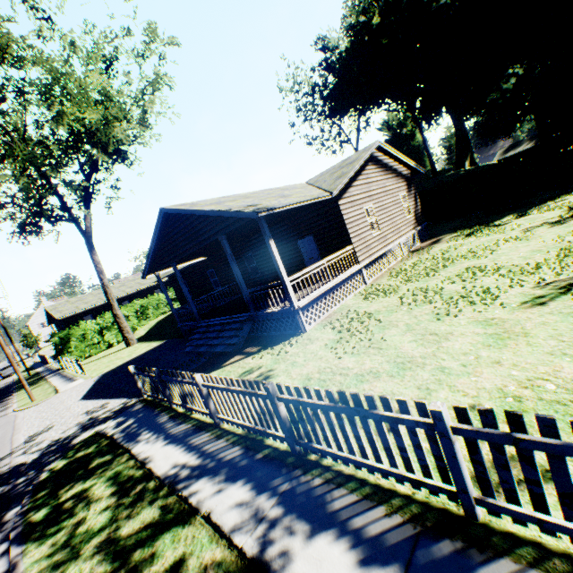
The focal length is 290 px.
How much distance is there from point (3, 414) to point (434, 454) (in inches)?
948

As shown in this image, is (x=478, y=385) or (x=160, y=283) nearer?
(x=478, y=385)

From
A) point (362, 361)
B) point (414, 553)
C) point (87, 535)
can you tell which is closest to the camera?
point (414, 553)

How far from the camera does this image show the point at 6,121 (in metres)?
19.2

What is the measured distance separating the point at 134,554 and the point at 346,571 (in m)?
2.97

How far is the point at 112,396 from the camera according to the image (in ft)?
39.1

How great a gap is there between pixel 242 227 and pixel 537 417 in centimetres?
1060

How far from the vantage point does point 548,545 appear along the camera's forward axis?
246 cm

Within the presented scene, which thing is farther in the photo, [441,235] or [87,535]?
[441,235]

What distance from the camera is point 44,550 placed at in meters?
4.59

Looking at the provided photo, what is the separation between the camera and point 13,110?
1900cm

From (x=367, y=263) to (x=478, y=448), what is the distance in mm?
12132

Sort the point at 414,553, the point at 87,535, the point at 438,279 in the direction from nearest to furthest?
the point at 414,553 < the point at 87,535 < the point at 438,279

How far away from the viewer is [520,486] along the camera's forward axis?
2.99 m

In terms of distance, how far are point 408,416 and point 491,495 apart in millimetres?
949

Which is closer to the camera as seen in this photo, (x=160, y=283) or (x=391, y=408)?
(x=391, y=408)

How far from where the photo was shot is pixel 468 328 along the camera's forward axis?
6.45 m

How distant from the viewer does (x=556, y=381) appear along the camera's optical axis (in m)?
4.11

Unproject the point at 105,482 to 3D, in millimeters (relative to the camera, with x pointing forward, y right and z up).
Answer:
(5809, -3676, -3966)

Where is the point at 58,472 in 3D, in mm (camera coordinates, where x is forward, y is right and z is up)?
(6988, -5558, -4531)

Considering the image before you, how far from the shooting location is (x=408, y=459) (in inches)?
127

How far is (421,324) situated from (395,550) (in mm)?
5578

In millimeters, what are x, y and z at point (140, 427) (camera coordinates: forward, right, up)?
(7707, -3938, -3793)
